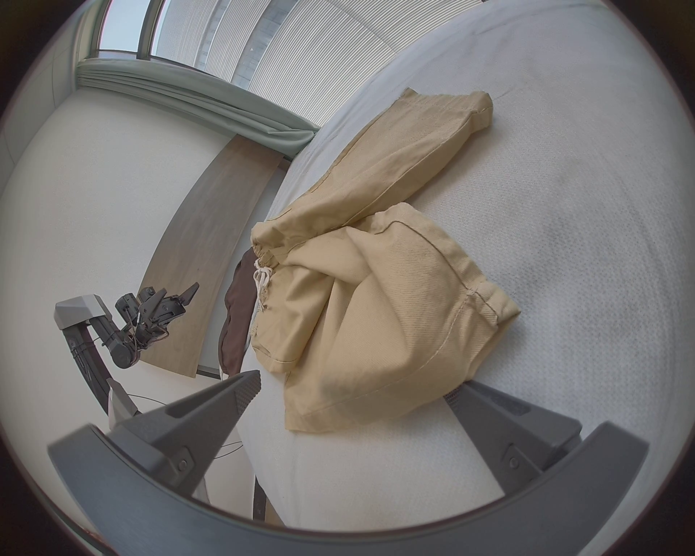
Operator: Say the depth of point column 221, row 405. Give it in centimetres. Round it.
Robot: The camera is 6 centimetres from point column 221, row 405.
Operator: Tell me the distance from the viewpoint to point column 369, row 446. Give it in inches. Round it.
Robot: Approximately 4 inches.
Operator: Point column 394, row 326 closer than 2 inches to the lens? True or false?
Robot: False
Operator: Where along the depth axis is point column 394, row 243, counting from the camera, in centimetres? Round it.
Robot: 9 centimetres.
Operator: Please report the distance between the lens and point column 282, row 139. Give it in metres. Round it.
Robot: That's 1.00 metres.
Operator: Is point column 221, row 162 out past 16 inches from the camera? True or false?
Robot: True
